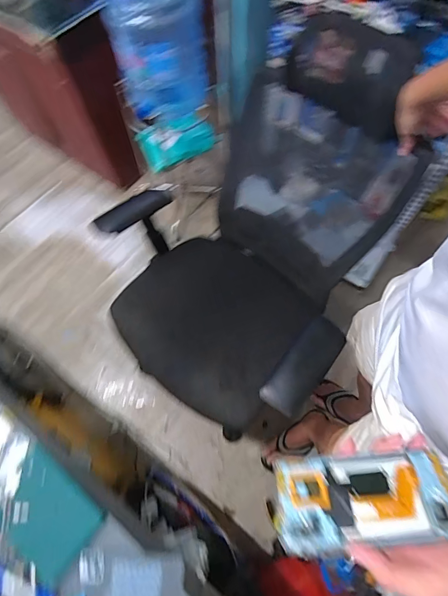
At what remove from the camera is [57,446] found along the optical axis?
3.214 feet

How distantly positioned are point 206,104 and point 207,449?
1196mm

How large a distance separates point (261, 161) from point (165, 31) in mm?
829

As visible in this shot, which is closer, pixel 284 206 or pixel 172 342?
pixel 172 342

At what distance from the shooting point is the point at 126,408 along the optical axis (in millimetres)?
1334

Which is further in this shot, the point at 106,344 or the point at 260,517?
the point at 106,344

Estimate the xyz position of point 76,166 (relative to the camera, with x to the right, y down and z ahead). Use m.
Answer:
(-0.734, -0.664, 1.728)

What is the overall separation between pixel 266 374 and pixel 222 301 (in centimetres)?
26.8

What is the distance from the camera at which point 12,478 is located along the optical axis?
0.61 metres

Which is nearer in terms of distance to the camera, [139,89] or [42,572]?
[42,572]

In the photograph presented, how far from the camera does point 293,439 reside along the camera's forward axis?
1201 mm

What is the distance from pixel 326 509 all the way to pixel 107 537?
0.39 meters

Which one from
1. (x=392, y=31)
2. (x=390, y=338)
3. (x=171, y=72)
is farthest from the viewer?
(x=171, y=72)

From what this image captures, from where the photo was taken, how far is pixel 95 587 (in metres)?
0.56

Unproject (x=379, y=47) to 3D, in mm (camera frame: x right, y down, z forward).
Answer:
(409, -661, 857)

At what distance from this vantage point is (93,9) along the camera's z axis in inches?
42.38

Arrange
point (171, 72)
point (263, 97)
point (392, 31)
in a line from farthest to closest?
1. point (263, 97)
2. point (171, 72)
3. point (392, 31)

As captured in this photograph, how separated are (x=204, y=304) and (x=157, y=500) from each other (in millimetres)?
542

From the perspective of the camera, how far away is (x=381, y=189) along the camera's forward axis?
132.9 centimetres

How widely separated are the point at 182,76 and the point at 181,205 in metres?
0.63

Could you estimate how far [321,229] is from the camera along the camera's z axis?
1432 millimetres

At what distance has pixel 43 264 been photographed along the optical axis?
1544mm

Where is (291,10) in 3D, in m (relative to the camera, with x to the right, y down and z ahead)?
(0.201, -0.855, 0.960)
